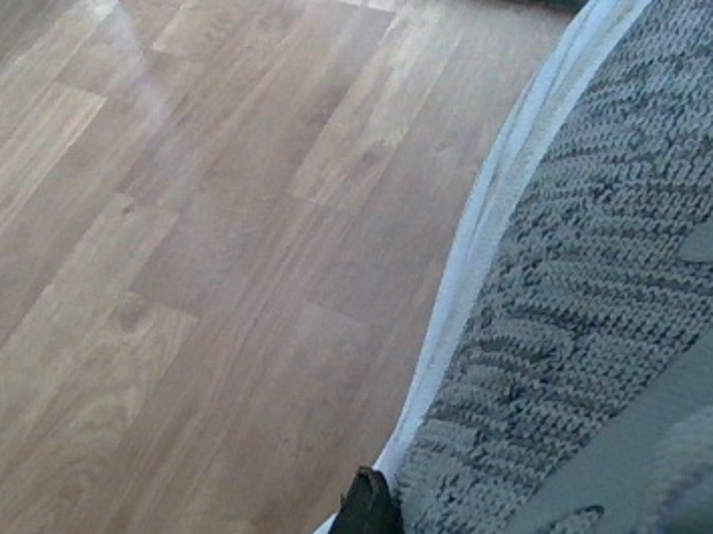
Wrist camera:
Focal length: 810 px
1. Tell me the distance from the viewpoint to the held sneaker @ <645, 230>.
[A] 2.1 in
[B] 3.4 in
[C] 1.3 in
[B] 3.4 in
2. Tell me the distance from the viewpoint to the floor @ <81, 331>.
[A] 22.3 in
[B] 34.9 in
[B] 34.9 in
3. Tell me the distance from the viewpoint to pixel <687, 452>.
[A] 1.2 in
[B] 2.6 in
[B] 2.6 in
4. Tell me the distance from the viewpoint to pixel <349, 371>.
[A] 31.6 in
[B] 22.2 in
[A] 31.6 in
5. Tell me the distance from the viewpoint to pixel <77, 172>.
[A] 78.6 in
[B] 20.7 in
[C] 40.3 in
[C] 40.3 in
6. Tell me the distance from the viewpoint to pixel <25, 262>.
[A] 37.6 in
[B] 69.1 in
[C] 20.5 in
[A] 37.6 in
